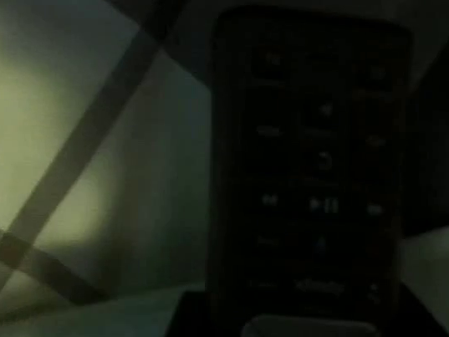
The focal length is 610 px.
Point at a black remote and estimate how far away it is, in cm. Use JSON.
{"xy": [309, 68], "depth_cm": 14.0}
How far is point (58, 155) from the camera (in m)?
0.183
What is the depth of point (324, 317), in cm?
13.7
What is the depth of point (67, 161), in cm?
18.4
